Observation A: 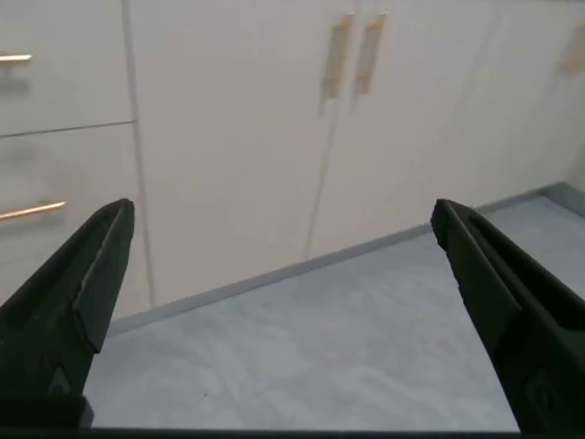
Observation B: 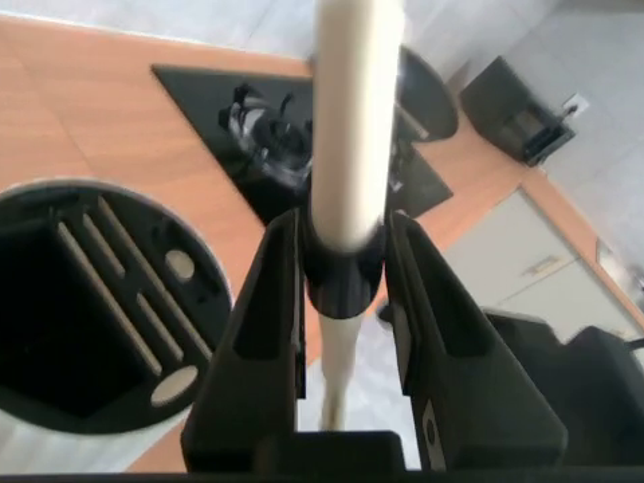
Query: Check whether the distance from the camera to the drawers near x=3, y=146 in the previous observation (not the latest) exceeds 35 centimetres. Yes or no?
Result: Yes.
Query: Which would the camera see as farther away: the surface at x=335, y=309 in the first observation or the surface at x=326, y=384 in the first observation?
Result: The surface at x=335, y=309 in the first observation.
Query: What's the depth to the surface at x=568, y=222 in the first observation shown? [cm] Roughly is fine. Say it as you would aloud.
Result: One hundred sixty-eight centimetres.
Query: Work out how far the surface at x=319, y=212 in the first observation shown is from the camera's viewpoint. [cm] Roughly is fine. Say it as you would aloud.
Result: One hundred five centimetres.
